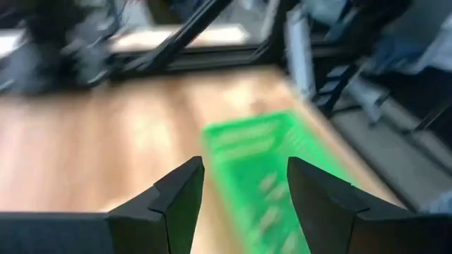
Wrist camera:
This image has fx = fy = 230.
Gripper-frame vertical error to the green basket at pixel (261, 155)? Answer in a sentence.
Go 0.075 m down.

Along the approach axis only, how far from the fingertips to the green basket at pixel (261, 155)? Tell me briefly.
About 0.163 m.

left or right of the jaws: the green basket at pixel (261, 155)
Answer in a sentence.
It's right for the green basket at pixel (261, 155).

